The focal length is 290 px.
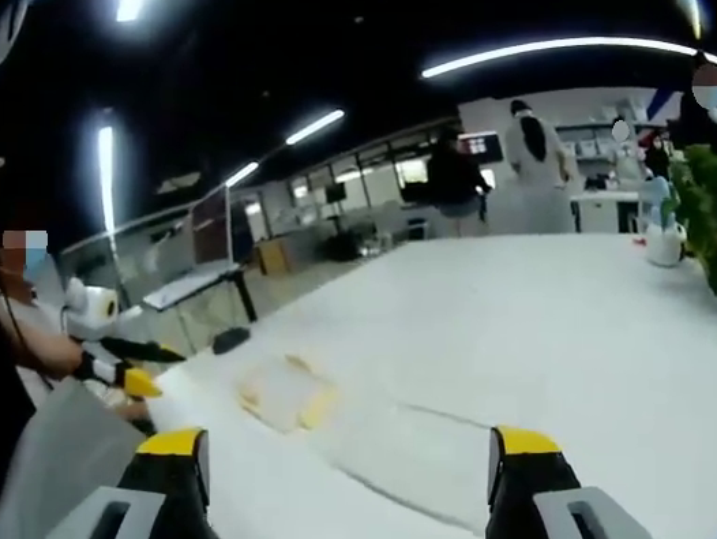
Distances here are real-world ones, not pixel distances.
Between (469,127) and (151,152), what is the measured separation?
5.20 meters

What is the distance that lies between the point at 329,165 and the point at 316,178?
0.33 m

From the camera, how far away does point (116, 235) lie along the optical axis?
387.8 cm

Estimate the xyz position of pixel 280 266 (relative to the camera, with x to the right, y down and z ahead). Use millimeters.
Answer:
(-1327, -57, 4793)

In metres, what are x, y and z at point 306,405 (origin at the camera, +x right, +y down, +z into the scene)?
(-0.067, 0.175, 0.340)

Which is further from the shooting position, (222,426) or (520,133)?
(520,133)

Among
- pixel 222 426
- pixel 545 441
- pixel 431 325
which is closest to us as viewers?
pixel 545 441

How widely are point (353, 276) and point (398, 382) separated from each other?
62.4 centimetres

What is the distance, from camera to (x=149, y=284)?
4.22m

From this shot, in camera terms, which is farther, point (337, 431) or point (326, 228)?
point (326, 228)

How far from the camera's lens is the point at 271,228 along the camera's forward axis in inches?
205.68

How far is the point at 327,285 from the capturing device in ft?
2.99

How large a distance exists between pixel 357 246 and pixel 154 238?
3774 mm

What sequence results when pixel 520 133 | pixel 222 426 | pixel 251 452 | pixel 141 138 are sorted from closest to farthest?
pixel 251 452 → pixel 222 426 → pixel 520 133 → pixel 141 138

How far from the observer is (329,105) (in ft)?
13.43

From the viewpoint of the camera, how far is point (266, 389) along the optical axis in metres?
0.39

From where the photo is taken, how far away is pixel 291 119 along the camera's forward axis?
162.87 inches

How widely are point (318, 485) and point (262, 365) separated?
0.30 metres

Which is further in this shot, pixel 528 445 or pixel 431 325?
pixel 431 325

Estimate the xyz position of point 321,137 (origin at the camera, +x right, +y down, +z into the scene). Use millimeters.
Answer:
(-679, -2512, 5035)

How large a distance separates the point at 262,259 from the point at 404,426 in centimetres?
487.9

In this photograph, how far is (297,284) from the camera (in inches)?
160.23

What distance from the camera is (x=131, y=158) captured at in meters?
2.93
